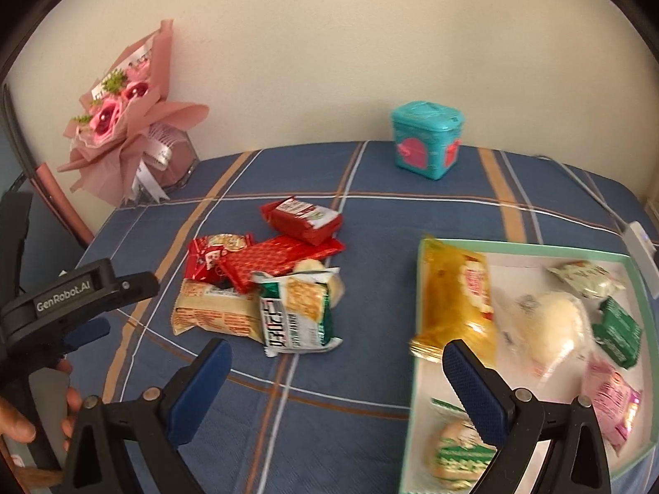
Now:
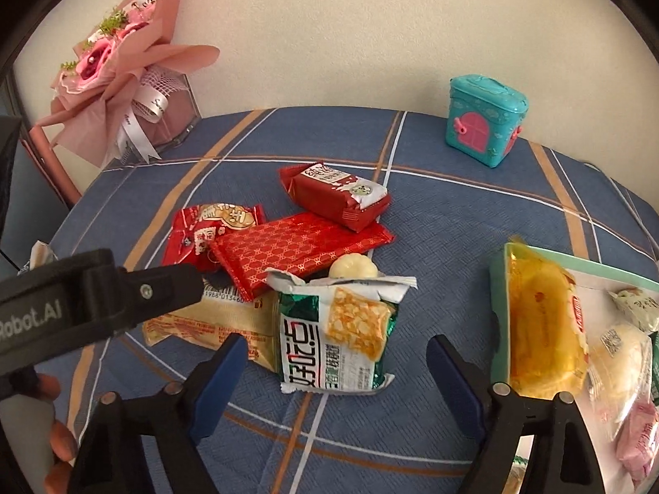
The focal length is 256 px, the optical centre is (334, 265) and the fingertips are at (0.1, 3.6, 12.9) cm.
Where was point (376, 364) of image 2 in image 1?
[319, 325]
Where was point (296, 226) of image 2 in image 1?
[274, 246]
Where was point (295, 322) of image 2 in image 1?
[268, 300]
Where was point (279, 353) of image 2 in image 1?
[262, 326]
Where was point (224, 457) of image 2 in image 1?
[227, 410]
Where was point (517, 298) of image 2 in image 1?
[431, 278]
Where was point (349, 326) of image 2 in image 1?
[299, 300]
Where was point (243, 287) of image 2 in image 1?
[239, 286]
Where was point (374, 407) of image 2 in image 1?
[329, 362]
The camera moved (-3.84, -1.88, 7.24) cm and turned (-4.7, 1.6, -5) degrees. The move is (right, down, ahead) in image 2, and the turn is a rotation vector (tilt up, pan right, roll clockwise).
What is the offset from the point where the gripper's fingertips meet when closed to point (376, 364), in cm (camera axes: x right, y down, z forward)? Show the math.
Same point in image 1: (319, 325)
Lens distortion: too large to triangulate
Depth by eye ≈ 11.1 cm
Right of the camera ≈ 2.0 cm
Down from the camera ≈ 4.6 cm
From the fingertips = (right, down, depth) - fingertips = (2.0, 4.6, 11.1) - (0.1, 3.6, 12.9) = (1.9, 1.0, -1.8) cm
Between the fingers? yes
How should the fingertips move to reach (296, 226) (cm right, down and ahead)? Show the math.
Same point in image 1: (274, 246)
Lens distortion: too large to triangulate
Depth by eye ≈ 17.5 cm
Right of the camera = (x - centre x) * depth / focal length = (296 - 334) * 17.5 / 256 = -2.6 cm
Down from the camera = (y - centre y) * depth / focal length = (226 - 265) * 17.5 / 256 = -2.7 cm
From the fingertips = (right, down, depth) - fingertips = (-2.6, -2.7, 17.5) - (0.1, 3.6, 12.9) = (-2.7, -6.3, 4.6) cm
Between the fingers? no
